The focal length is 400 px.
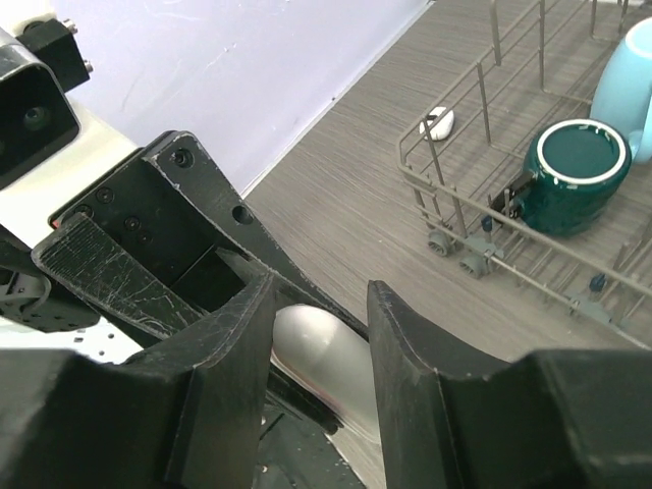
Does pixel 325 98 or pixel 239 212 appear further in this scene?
pixel 325 98

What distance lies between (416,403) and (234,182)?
2.390 feet

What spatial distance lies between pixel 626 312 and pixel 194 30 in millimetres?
647

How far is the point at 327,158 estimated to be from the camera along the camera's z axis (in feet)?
2.137

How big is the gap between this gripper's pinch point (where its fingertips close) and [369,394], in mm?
40

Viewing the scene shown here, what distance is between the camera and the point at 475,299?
0.443 meters

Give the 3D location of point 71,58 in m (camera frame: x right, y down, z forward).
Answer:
(-0.092, -0.067, 0.142)

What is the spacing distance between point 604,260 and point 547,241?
18.0 cm

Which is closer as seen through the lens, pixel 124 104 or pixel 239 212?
pixel 239 212

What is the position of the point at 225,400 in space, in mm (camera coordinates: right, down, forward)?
(-21, 32, 81)

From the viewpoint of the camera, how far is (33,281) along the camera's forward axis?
25.0cm

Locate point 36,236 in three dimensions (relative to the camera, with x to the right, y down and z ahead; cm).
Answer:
(-11.0, -0.3, 14.9)

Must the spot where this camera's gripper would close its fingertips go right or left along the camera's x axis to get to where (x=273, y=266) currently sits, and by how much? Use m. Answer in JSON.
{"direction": "left", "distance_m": 0.019}

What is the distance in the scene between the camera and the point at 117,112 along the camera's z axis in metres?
0.575

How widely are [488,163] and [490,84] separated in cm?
14.8

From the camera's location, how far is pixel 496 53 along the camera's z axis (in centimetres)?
42.0

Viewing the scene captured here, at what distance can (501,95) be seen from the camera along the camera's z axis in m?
0.564

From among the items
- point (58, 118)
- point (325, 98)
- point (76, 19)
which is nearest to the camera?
point (58, 118)

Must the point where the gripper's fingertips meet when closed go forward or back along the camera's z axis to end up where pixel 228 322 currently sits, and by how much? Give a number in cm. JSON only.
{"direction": "back", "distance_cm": 5.0}

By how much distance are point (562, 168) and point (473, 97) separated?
0.283 m

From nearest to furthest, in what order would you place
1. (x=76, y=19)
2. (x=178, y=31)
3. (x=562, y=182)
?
(x=562, y=182), (x=76, y=19), (x=178, y=31)

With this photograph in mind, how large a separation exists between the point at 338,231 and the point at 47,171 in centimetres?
43.5

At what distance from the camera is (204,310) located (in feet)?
0.607

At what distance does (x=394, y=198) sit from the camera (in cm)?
55.6

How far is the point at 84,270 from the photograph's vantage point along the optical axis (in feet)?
0.449

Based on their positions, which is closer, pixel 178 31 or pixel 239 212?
pixel 239 212

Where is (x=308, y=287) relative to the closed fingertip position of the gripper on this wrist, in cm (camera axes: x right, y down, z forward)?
(-0.5, -0.1, 0.9)
